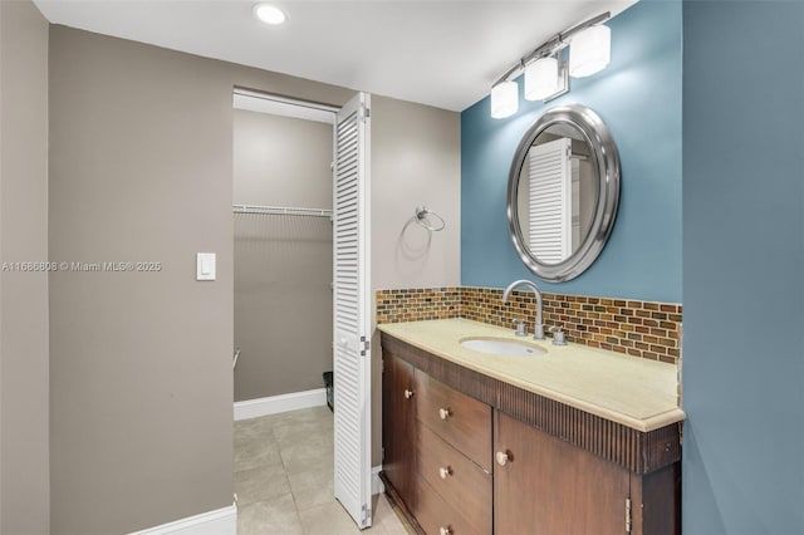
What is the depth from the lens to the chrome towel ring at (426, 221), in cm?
228.8
